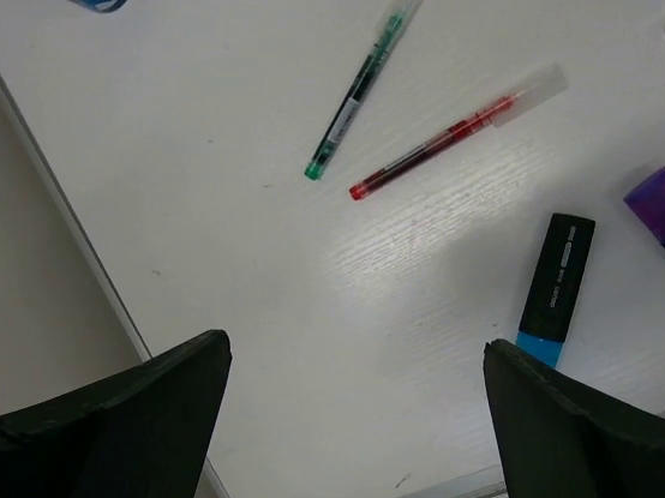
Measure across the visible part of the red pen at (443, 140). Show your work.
Real span: about 14.2 cm
Endpoints: (351, 192), (564, 74)
Apparent span = sqrt((564 - 351)^2 + (192 - 74)^2) = 244 px
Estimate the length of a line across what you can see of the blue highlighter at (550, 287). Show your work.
Real span: about 2.7 cm
Endpoints: (531, 282), (578, 295)
Apparent span = sqrt((578 - 531)^2 + (295 - 282)^2) = 49 px
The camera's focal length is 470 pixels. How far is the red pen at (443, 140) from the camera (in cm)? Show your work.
Depth = focal length * real span / apparent span = 470 * 14.2 / 244 = 27.4 cm
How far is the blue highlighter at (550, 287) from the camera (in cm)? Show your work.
Depth = focal length * real span / apparent span = 470 * 2.7 / 49 = 25.9 cm
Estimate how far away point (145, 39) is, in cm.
34.6
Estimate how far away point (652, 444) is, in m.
0.063
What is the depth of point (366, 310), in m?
0.328
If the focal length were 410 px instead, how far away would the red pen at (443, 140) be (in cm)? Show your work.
Depth = focal length * real span / apparent span = 410 * 14.2 / 244 = 23.9 cm
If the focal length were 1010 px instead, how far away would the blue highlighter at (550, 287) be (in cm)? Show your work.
Depth = focal length * real span / apparent span = 1010 * 2.7 / 49 = 55.7 cm
